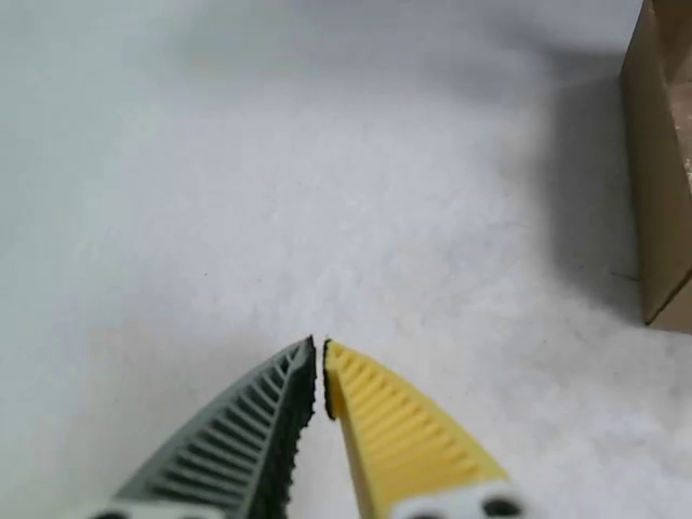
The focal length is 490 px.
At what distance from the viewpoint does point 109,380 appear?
199 mm

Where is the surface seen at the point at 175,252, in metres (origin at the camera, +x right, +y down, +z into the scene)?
(-0.080, -0.004, 0.228)

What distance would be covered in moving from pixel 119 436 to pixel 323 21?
0.252m

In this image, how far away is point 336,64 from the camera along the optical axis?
278 mm

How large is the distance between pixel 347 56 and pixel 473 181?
0.373 feet

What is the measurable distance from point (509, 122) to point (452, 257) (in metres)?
0.081

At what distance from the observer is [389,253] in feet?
0.691

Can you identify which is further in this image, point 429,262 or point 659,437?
point 429,262

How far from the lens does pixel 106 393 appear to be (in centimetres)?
19.7

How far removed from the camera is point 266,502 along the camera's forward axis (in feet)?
0.266

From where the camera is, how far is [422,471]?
0.085m

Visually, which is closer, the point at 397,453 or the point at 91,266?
the point at 397,453

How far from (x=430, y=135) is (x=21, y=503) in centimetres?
23.0

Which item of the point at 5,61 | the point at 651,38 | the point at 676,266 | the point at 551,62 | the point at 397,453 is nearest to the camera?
the point at 397,453

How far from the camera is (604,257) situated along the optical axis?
195 mm

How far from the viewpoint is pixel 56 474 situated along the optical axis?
183 millimetres

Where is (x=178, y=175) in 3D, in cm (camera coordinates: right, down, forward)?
(-8.7, -4.4, 25.3)

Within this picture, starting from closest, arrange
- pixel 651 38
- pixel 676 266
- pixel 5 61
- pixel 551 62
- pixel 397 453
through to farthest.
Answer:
pixel 397 453 < pixel 676 266 < pixel 651 38 < pixel 551 62 < pixel 5 61

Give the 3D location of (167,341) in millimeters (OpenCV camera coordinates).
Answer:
(-75, 33, 205)

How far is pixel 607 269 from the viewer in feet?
0.632

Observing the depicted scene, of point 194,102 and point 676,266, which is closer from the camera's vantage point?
point 676,266

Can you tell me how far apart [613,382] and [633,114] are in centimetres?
12.0

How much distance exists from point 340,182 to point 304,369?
13.4 centimetres
